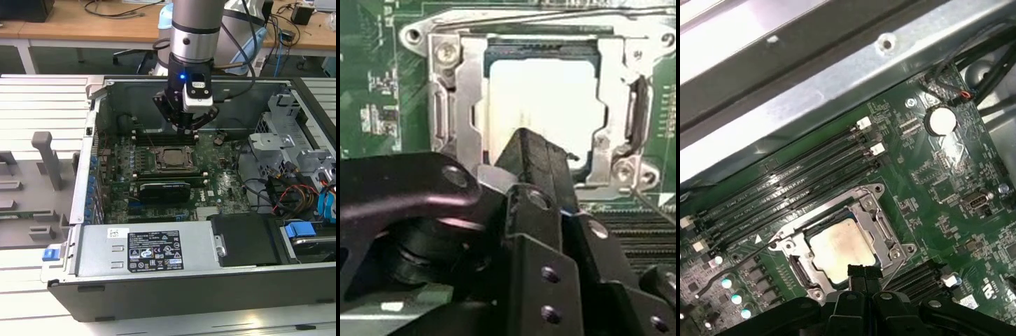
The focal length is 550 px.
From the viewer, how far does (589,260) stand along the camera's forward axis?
0.369 ft

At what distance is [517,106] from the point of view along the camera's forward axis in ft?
0.69

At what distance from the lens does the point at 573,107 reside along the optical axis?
0.696ft

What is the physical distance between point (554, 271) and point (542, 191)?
0.04 meters

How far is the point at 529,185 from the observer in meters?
0.13

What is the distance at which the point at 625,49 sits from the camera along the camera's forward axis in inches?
8.15

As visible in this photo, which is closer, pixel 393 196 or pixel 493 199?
pixel 393 196

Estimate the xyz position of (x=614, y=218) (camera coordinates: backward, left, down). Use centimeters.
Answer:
(-23.8, -4.6, 2.2)

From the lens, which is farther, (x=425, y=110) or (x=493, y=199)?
(x=425, y=110)

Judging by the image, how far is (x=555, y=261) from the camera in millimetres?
97

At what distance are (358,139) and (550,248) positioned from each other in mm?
136

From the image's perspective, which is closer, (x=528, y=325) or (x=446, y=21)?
(x=528, y=325)

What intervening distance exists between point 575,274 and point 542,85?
0.399 ft

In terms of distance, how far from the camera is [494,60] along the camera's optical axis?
20.6 cm

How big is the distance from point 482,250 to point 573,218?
27 mm

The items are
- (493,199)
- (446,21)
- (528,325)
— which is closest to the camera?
(528,325)

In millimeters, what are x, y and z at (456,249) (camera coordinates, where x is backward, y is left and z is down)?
(-111, 11, 17)

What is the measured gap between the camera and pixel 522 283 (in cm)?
8.6

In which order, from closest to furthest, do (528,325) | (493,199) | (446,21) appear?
(528,325) → (493,199) → (446,21)

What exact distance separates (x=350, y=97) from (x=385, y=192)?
0.13m

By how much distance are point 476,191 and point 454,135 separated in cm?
10.4

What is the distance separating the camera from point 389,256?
0.11m

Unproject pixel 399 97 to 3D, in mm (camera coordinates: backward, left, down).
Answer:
(-215, 43, -27)
